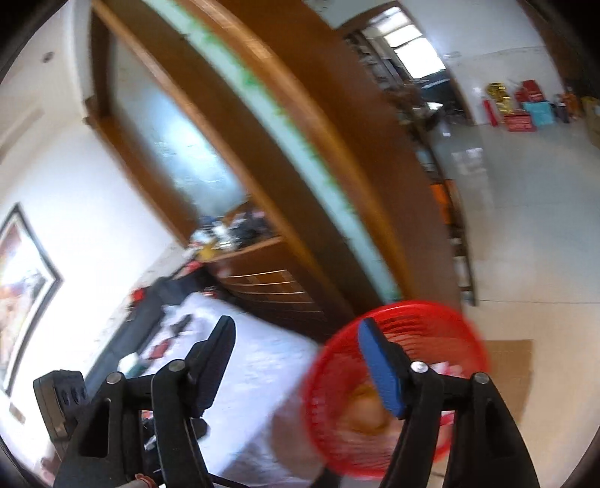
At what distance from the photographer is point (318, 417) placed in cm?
22.8

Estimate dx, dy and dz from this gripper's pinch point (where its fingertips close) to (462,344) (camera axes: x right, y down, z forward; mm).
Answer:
(181, 56, 61)

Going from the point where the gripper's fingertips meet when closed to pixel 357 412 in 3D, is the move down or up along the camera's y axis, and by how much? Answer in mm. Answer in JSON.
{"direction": "down", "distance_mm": 160}

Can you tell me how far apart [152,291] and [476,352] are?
80.43 inches

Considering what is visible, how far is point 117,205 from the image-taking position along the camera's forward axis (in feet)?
5.188

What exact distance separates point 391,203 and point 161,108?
936 mm

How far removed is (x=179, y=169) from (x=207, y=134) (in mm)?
702

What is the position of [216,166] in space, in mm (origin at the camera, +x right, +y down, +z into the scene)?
(-292, -346, 772)

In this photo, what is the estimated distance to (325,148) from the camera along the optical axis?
297 millimetres

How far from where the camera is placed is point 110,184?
4.978 ft

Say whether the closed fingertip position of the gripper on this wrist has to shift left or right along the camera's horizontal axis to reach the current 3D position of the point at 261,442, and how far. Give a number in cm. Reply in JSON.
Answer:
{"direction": "left", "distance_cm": 5.4}

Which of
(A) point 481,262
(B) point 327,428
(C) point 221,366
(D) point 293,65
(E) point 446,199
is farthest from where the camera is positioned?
(A) point 481,262

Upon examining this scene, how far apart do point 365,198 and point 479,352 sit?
25.8 centimetres

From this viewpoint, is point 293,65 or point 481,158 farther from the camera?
point 481,158

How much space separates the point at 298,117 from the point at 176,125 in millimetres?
717

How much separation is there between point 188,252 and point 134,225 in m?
0.873

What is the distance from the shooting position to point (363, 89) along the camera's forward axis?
34.1 cm

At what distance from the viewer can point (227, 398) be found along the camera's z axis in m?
0.370

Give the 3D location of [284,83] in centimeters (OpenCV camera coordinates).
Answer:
(-1.5, -23.6, 24.3)

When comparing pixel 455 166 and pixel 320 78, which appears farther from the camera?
pixel 455 166

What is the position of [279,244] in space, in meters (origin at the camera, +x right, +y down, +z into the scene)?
(-0.042, -0.041, 0.604)

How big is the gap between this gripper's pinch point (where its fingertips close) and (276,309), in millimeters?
888

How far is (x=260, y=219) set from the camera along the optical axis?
0.621 metres

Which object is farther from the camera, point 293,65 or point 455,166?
point 455,166

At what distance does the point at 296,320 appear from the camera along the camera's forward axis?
979 millimetres

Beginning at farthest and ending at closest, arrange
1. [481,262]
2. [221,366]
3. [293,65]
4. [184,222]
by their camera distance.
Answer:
1. [184,222]
2. [481,262]
3. [293,65]
4. [221,366]

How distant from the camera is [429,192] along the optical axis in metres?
0.483
